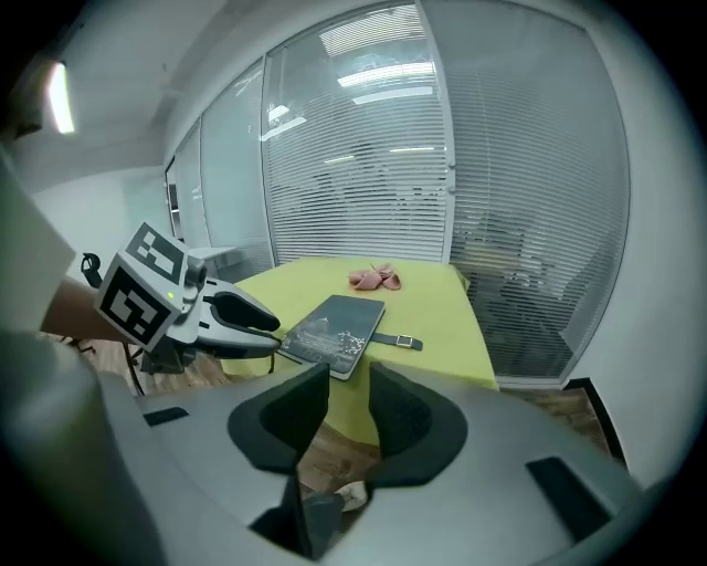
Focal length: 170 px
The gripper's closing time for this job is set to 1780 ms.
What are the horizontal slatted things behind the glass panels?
Window blinds
Give the depth of the spot at (215, 221) relative to the camera. (in mm) Leave out the unit.
1270
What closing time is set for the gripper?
1780 ms
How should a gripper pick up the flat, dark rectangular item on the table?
Grip it firmly by an edge
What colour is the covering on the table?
Yellow-green
